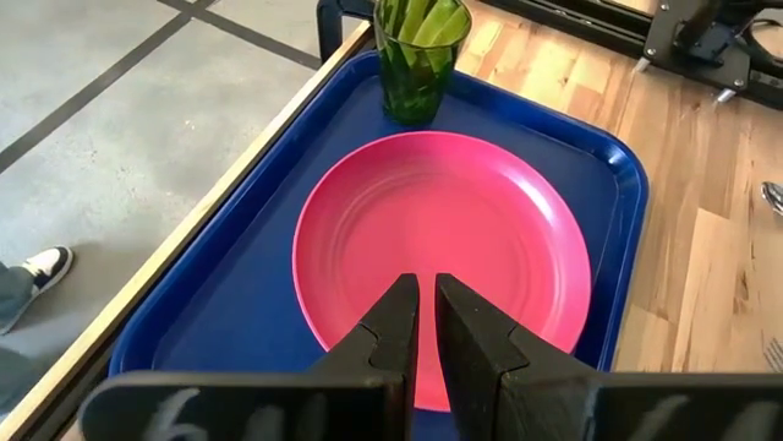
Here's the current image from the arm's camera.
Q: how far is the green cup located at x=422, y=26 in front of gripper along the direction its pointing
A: 356 mm ahead.
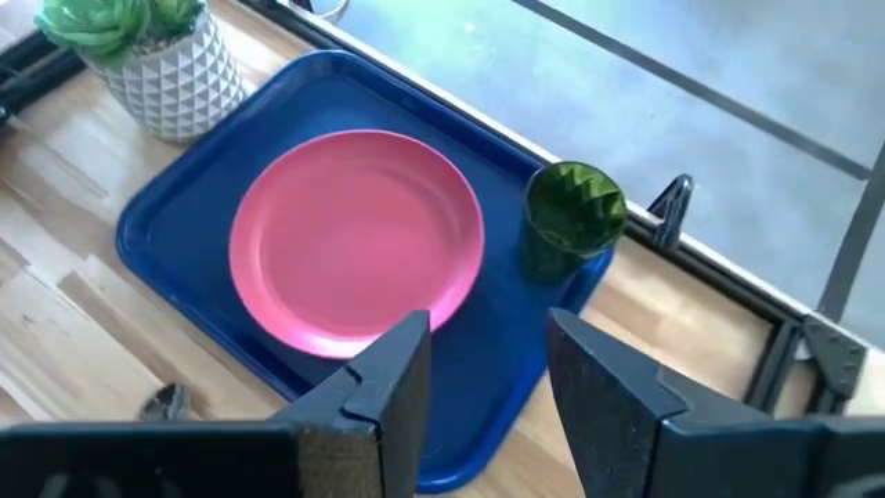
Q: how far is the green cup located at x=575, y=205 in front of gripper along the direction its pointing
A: 329 mm ahead.
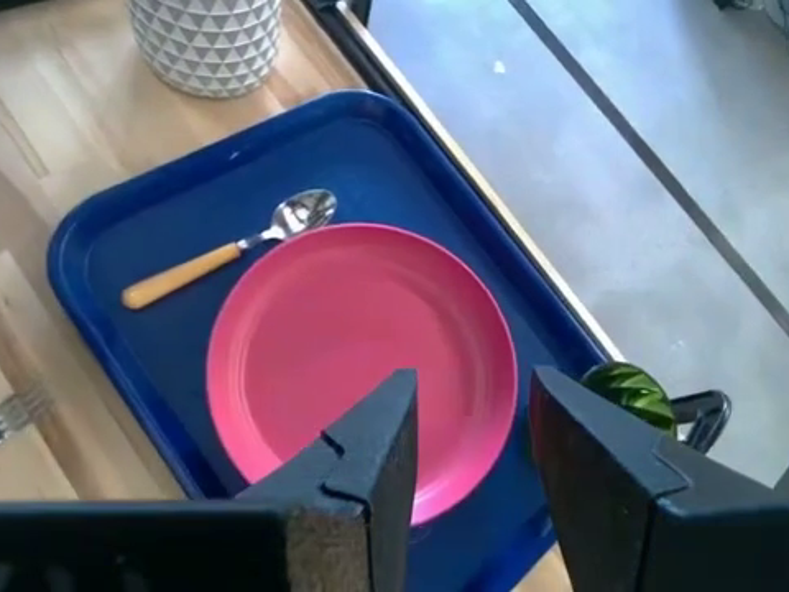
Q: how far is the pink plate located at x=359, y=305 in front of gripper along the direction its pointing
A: 346 mm ahead.
